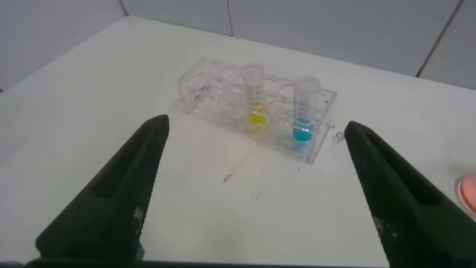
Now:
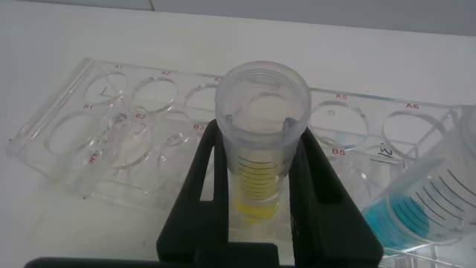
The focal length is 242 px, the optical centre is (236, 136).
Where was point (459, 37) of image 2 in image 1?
[393, 74]
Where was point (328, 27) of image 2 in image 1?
[321, 59]
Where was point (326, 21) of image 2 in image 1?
[320, 56]
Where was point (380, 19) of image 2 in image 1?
[349, 58]
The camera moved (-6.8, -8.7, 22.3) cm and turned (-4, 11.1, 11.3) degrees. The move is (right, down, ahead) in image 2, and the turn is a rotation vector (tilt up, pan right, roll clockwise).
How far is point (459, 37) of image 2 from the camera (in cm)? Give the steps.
Match in image 1: (393, 74)
Lens distortion: small
Corrected for the turn = (393, 74) rotated by (4, -11.1, -11.3) degrees = (321, 39)
Disparity in x = 321 - 459 = -138 px
Pixels from centre = 321 - 236 = 85 px
Depth = (focal length * move right - pixels from centre * move ahead) / disparity = (242 * (-6.8) - 85 * 22.3) / (-138) = (-1645.6 - 1895.5) / (-138) = -3541.1 / (-138) = 25.7 cm
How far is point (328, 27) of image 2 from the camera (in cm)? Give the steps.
Match in image 1: (321, 59)
Lens distortion: small
Corrected for the turn = (321, 59) rotated by (4, -11.1, -11.3) degrees = (255, 33)
Disparity in x = 255 - 328 = -73 px
Pixels from centre = 255 - 236 = 19 px
Depth = (focal length * move right - pixels from centre * move ahead) / disparity = (242 * (-6.8) - 19 * 22.3) / (-73) = (-1645.6 - 423.7) / (-73) = -2069.3 / (-73) = 28.3 cm
